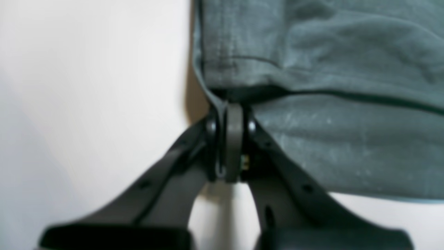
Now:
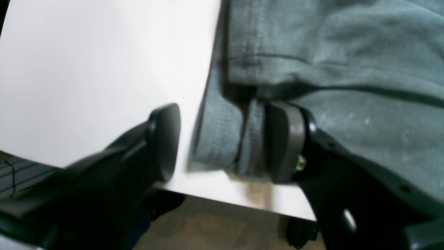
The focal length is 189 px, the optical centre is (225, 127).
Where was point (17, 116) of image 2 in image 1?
out of view
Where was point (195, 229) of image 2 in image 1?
out of view
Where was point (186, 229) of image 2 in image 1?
out of view
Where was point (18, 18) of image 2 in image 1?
out of view
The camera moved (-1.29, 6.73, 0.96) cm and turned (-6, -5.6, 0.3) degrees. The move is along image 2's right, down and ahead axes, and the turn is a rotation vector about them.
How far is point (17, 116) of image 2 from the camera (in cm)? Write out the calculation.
Same point in image 1: out of view, so can't triangulate
Estimated depth ≈ 11.2 cm
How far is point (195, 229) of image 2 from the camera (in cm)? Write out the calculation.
Same point in image 1: out of view, so can't triangulate
Estimated depth ≈ 74.2 cm
